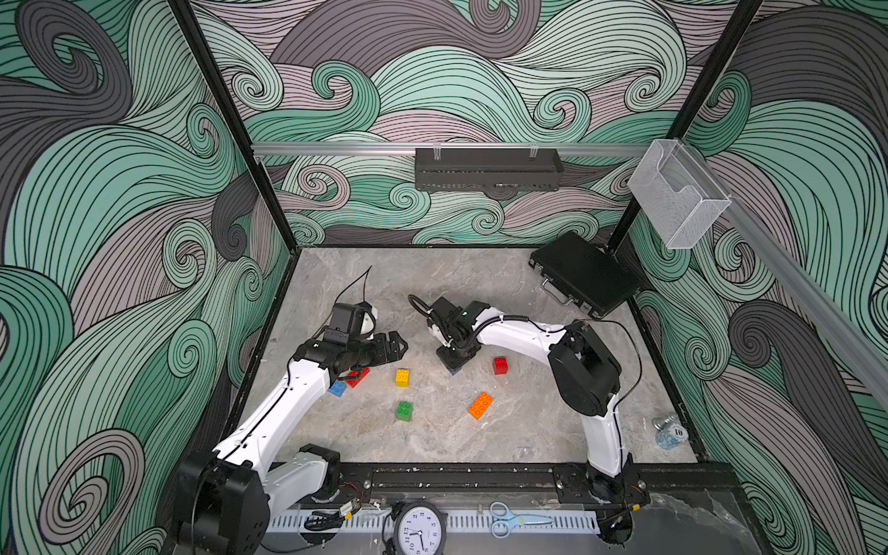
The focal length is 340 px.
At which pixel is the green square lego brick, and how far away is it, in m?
(404, 410), 0.822 m
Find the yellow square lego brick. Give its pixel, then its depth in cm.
(403, 377), 88.0 cm
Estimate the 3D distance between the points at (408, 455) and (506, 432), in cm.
24.4
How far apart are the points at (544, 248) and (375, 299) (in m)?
0.594
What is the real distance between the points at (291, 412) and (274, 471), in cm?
15.4
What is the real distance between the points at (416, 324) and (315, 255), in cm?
47.9
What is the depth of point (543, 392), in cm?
88.6
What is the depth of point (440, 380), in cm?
91.3
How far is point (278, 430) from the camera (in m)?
0.455
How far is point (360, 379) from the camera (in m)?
0.911
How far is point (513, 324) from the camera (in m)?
0.609
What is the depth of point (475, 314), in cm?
67.8
